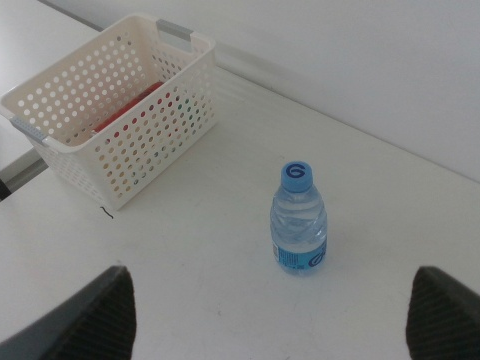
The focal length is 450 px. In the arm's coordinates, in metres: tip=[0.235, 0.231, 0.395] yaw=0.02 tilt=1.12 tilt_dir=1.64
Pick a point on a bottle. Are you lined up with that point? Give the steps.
Bottle: at (300, 220)
Where the gripper would land, going straight down: below the picture
Gap right in the picture: about 0.023 m
Gap up in the picture: about 0.239 m
Picture right, in the arm's axes = (cos(yaw), sin(yaw)) = (cos(0.02), sin(0.02)) = (1.000, 0.020)
Picture up, in the arm's axes = (-sin(yaw), cos(yaw)) = (-0.020, 1.000)
Move = gap right * picture right + gap up * picture up = 0.023 * (1.000, 0.020) + 0.239 * (-0.020, 1.000) = (0.018, 0.239) m
Target = tip + move = (0.235, 0.231) + (0.018, 0.239) = (0.253, 0.470) m
Distance to move = sqrt(0.018^2 + 0.239^2) = 0.240 m
Lined up (within 0.02 m)? 0.240 >= 0.02, so no
